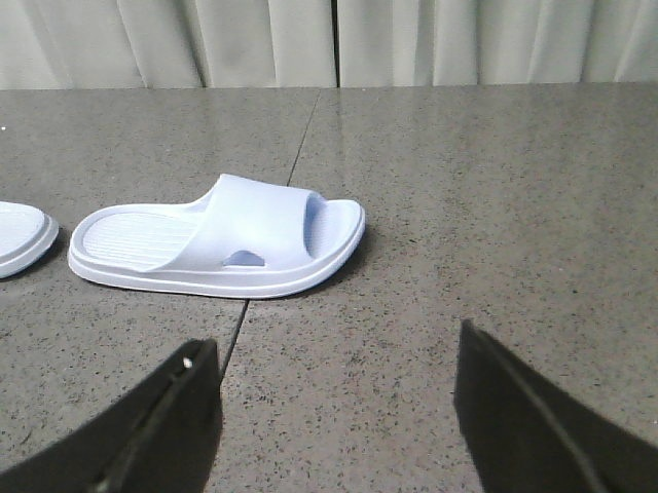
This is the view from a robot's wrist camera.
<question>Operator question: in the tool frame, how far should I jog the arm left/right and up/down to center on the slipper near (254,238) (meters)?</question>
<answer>left: 0.058 meters, then down: 0.063 meters</answer>
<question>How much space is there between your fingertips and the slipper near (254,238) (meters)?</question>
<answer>0.265 meters</answer>
